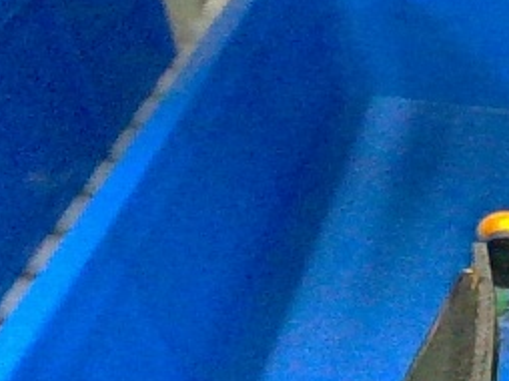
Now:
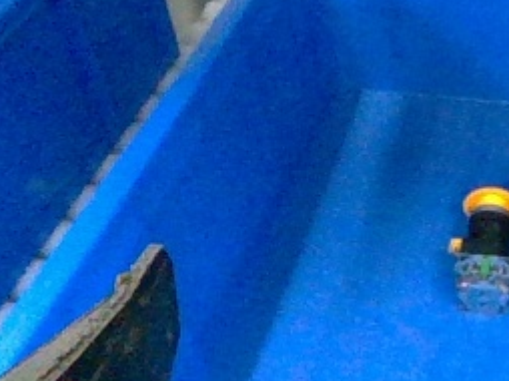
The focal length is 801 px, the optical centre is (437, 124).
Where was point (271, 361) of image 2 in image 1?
out of view
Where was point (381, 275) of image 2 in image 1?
[388, 305]
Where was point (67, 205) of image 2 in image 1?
[55, 218]
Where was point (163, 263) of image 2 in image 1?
on the gripper
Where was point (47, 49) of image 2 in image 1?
[30, 56]
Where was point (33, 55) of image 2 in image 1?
[14, 63]
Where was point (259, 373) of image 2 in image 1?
out of view
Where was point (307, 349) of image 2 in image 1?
out of view
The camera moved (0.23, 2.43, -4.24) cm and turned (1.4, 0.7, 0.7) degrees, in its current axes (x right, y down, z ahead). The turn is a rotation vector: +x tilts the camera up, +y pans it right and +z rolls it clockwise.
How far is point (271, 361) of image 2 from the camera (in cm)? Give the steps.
In image 1: out of view, so can't triangulate
Depth ≈ 48.7 cm
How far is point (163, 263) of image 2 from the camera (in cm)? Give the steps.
In image 1: it moves with the camera, so can't triangulate
Depth ≈ 9.7 cm
